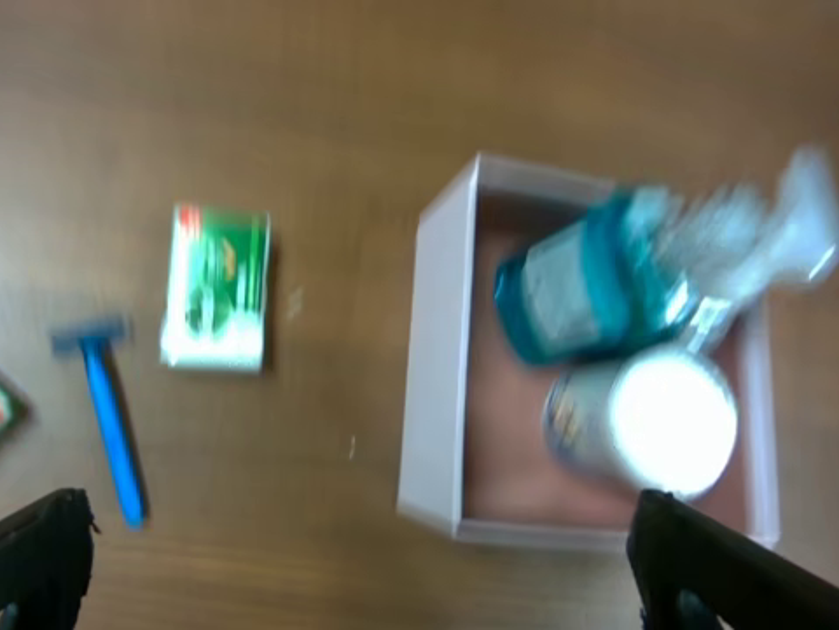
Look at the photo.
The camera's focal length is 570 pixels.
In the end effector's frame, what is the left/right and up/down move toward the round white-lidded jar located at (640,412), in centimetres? 15.5 cm right / 11.5 cm down.
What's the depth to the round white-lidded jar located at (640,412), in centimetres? Approx. 31.6 cm.
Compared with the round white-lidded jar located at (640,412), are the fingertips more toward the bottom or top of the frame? Bottom.
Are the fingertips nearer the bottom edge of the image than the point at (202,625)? No.
